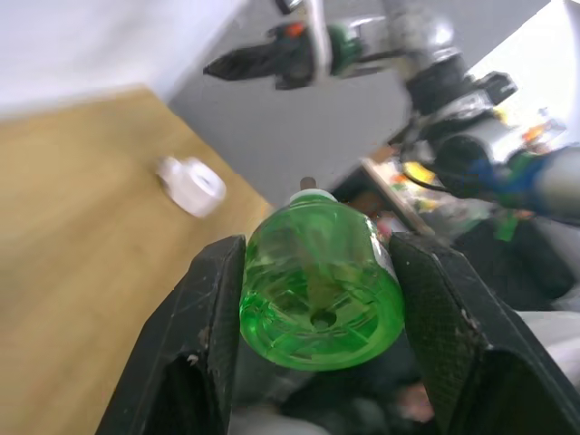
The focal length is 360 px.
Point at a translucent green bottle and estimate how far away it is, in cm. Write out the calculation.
Position in the image: (321, 305)
Opposite edges: (245, 280), (395, 280)
Apparent size = 395 - 245 = 150 px
True size: about 3.7 cm
Depth = focal length * true size / apparent size = 360 * 3.7 / 150 = 8.9 cm
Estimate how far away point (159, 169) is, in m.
0.514
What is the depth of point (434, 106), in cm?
32.0
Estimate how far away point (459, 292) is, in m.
0.066
